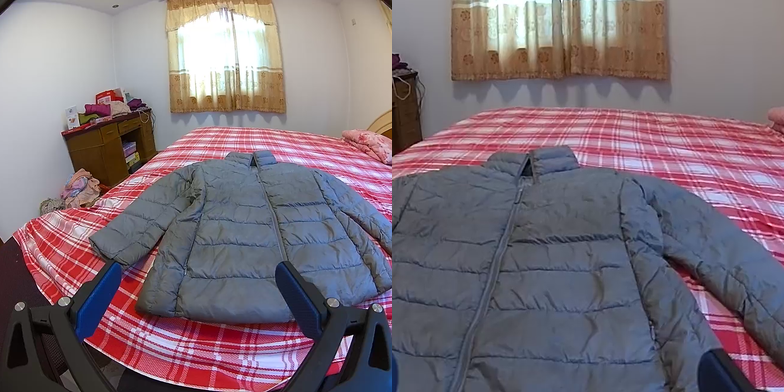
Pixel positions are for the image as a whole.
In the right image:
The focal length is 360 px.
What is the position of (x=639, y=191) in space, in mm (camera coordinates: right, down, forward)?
(76, -8, 533)

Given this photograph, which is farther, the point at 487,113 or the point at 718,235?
the point at 487,113

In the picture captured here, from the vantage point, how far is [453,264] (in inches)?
14.08

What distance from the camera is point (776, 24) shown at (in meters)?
2.035

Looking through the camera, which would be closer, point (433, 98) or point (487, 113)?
point (487, 113)

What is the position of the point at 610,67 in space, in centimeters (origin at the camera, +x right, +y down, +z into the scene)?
(16.2, -85.1, 227.0)

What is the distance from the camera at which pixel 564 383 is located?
0.712 feet

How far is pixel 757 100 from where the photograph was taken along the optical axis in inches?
88.95

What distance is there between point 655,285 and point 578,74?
217.0 centimetres

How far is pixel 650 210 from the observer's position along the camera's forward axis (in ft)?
1.618

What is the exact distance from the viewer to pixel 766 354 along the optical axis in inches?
11.79

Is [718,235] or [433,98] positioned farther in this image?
[433,98]

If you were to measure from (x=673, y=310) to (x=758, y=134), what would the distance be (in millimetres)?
1228

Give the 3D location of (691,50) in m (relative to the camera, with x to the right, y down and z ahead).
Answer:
(0.702, -0.979, 2.202)

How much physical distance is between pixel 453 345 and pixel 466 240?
0.175 metres

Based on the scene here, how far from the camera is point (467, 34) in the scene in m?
2.236

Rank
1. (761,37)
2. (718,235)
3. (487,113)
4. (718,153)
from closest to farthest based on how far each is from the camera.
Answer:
(718,235) < (718,153) < (487,113) < (761,37)

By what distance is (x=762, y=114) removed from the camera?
229.4cm

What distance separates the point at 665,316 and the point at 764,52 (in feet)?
8.009

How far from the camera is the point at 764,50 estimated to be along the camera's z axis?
2.121 meters

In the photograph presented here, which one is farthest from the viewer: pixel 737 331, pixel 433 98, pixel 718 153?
pixel 433 98

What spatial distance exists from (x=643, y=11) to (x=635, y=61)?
35.3cm

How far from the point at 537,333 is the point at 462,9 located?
251.6 cm
